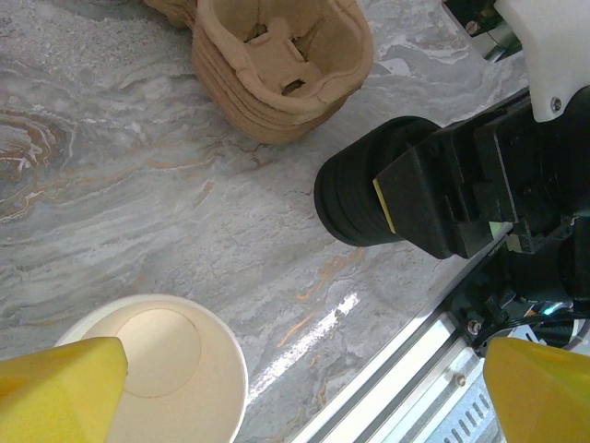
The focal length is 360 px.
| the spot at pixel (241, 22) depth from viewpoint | 24.7 cm |
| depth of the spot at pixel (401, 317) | 32.9 cm |
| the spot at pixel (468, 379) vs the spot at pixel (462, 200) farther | the spot at pixel (468, 379) |
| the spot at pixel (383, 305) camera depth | 32.5 cm |
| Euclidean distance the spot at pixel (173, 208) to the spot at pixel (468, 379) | 31.2 cm |
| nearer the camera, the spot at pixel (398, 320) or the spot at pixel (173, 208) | the spot at pixel (173, 208) |
